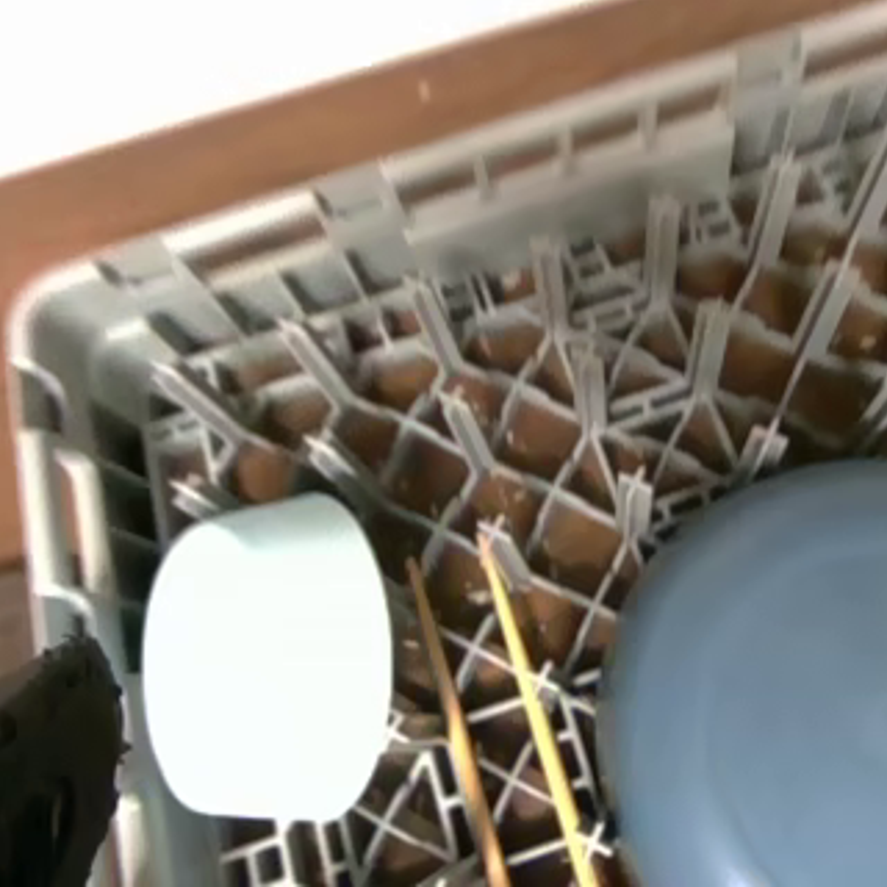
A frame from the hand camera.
Q1. Whether the white cup is to the gripper's right. Reply YES or NO.
A1. NO.

Q2. What's the lateral misalignment of the wooden chopstick located at [417, 577] relative to the jaws? Report lengths in inches. Use signs: + is left.
A2. 2.2

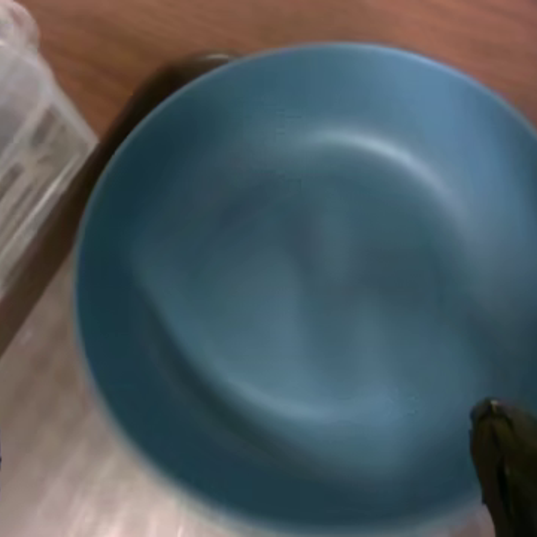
Q3. Whether the blue plate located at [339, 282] is to the gripper's right. Reply YES or NO.
A3. YES.

